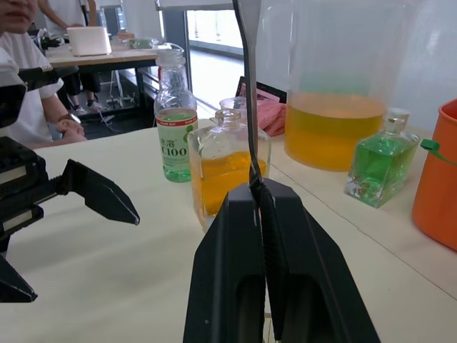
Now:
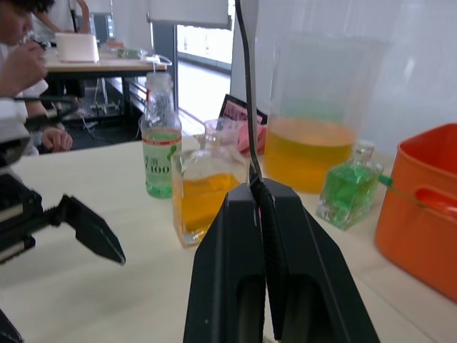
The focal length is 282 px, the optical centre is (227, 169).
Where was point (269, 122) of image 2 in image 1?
[289, 98]
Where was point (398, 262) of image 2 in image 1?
[441, 239]
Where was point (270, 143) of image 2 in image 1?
[290, 120]
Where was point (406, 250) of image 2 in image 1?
[451, 226]
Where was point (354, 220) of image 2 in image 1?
[387, 196]
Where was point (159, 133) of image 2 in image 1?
[174, 114]
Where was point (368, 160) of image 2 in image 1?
[402, 130]
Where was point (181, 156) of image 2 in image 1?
[198, 134]
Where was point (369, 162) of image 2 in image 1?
[403, 132]
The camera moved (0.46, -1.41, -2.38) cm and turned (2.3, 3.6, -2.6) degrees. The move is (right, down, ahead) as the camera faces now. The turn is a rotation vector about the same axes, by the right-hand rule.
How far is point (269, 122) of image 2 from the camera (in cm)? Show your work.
Same point in image 1: (289, 98)
Lens distortion: small
Corrected for the turn = (289, 98) rotated by (-2.3, -3.6, 2.6) degrees = (273, 113)
Parallax in y = 113 - 122 = -9 px, too small to triangulate
Estimated depth ≈ 55.1 cm
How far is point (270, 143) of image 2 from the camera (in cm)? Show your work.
Same point in image 1: (290, 120)
Lens distortion: small
Corrected for the turn = (290, 120) rotated by (-2.3, -3.6, 2.6) degrees = (273, 135)
Parallax in y = 135 - 143 = -8 px, too small to triangulate
Estimated depth ≈ 56.5 cm
